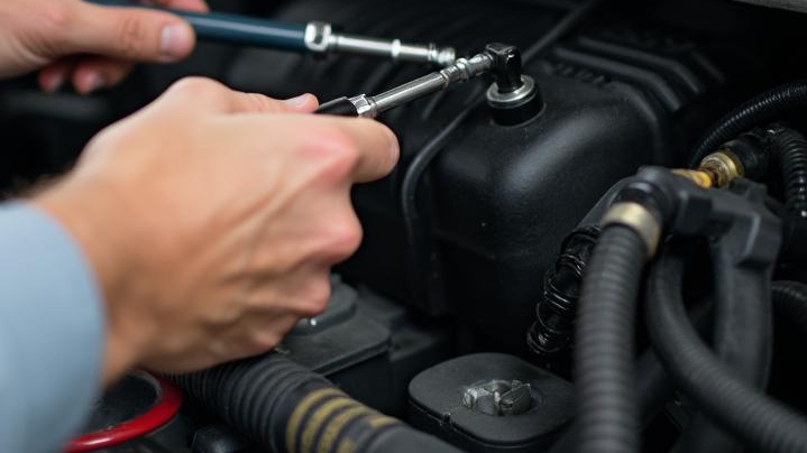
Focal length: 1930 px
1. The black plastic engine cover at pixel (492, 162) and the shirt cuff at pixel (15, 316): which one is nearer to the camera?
The shirt cuff.
